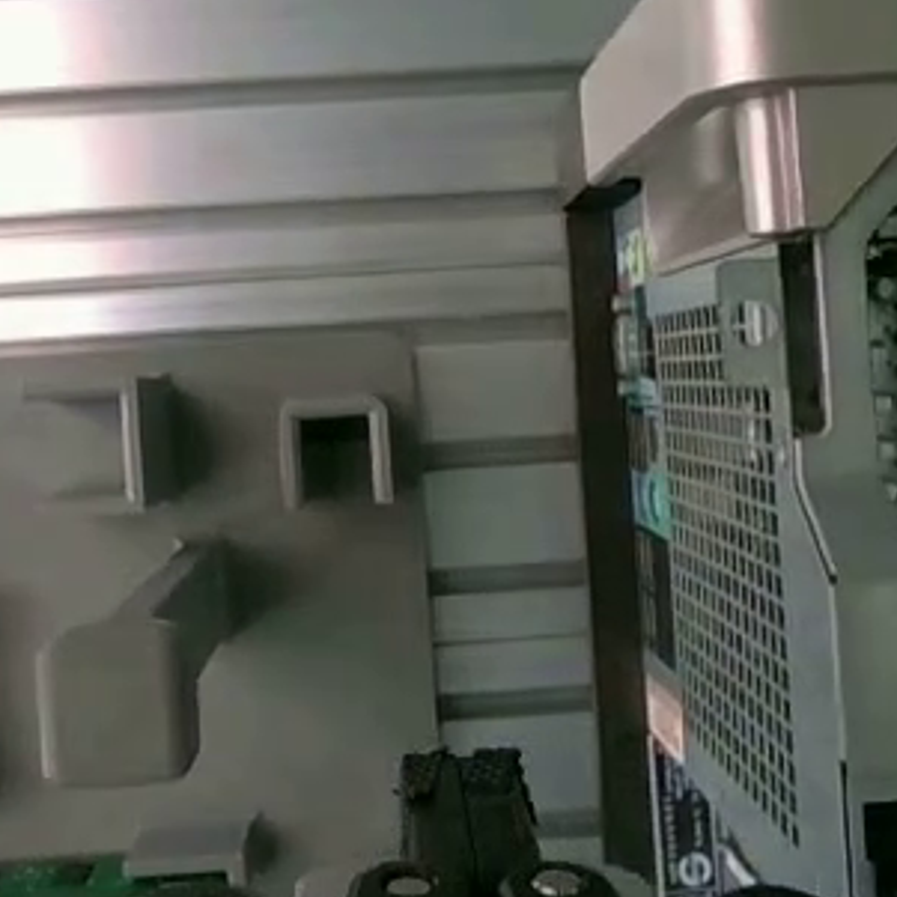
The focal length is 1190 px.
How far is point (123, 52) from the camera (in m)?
0.38
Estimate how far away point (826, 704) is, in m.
0.21
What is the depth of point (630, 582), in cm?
35.8
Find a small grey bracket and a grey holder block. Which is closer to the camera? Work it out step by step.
Small grey bracket: pixel (335, 442), depth: about 35.9 cm
Grey holder block: pixel (114, 674), depth: about 22.7 cm
Compare the depths: 22.7 < 35.9
Answer: grey holder block
